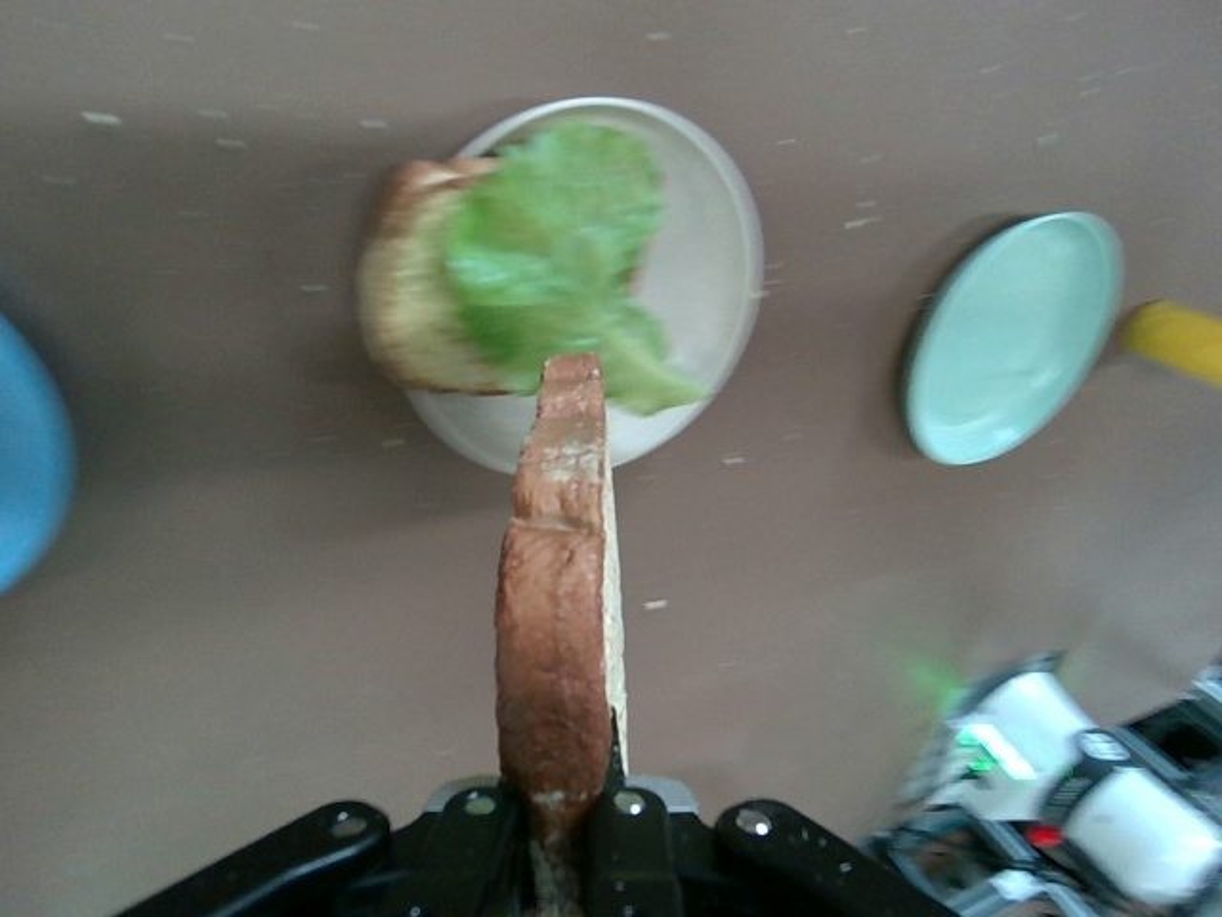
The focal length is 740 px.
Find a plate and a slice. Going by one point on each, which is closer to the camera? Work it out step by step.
Plate: pixel (1012, 339), depth ≈ 57.8 cm
Slice: pixel (558, 593), depth ≈ 11.7 cm
Comparison: 11.7 < 57.8
Closer: slice
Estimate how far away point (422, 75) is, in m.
0.32
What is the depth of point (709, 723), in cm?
67.3
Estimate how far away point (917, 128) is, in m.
0.45
